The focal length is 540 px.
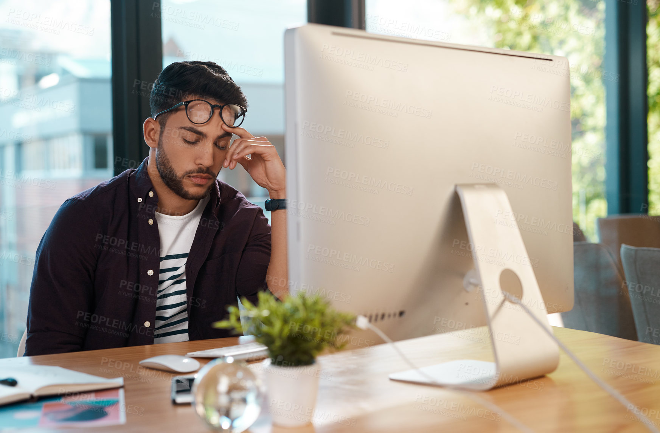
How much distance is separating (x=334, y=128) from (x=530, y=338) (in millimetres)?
458

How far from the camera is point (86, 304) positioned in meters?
1.35

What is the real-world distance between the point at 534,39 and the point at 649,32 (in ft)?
3.06

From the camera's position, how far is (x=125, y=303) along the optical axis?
54.4 inches

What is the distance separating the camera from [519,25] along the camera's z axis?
11.0 ft

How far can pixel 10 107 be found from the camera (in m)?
1.78

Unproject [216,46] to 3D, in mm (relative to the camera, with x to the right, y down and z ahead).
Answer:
(-435, -651, 2059)

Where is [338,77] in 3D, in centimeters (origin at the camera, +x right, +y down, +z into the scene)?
(1, -19, 72)

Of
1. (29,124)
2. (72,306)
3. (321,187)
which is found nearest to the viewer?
(321,187)

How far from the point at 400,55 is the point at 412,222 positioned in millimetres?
240

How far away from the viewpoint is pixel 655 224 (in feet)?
9.30

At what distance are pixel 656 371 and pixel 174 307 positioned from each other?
1142mm

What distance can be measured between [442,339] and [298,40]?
0.75m

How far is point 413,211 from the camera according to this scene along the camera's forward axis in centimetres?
79

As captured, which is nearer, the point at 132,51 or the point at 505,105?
the point at 505,105

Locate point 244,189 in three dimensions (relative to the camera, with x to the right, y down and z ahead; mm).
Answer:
(-333, -105, 2102)

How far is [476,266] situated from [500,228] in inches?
3.3

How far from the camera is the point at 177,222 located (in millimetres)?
1577

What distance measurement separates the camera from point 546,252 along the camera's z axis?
95 cm

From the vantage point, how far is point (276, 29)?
2.20 metres

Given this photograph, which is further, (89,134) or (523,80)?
(89,134)

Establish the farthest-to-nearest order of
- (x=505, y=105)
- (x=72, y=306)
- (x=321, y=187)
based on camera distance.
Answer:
(x=72, y=306) → (x=505, y=105) → (x=321, y=187)
